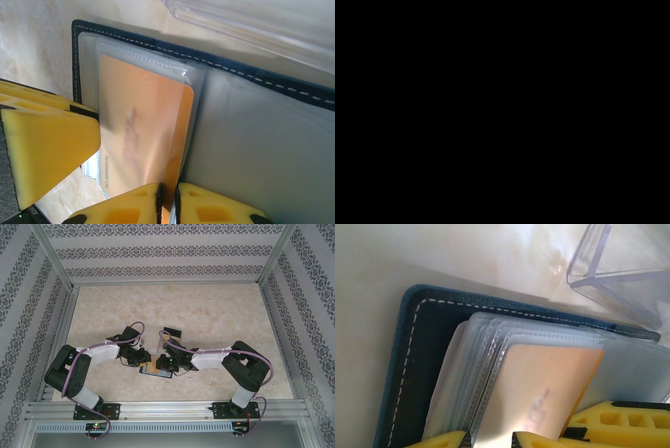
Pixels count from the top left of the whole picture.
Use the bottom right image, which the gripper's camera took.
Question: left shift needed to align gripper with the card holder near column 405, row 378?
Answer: Yes.

